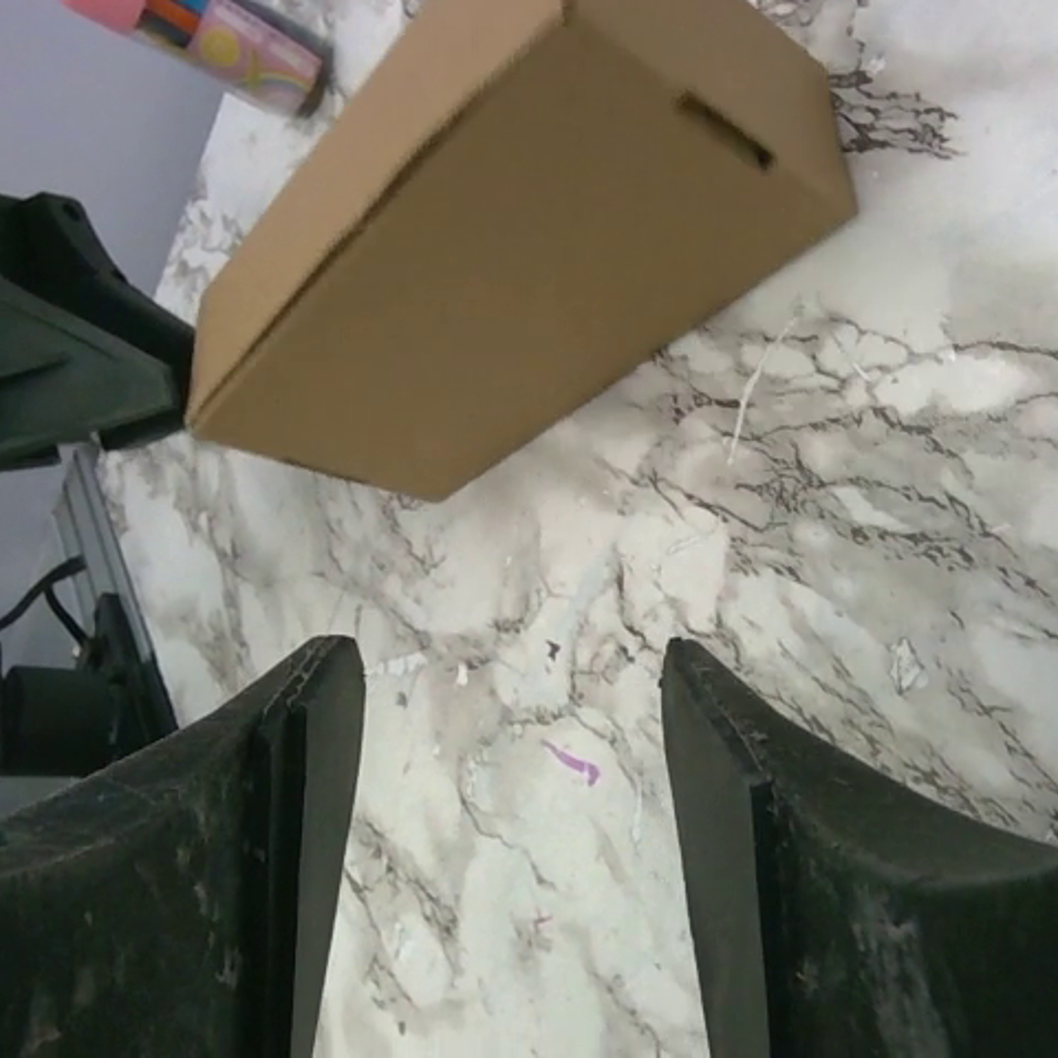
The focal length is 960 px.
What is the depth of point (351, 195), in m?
0.217
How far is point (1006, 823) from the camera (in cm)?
18.3
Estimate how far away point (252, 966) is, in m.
0.094
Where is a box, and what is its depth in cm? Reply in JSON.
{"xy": [574, 170], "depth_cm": 20.7}
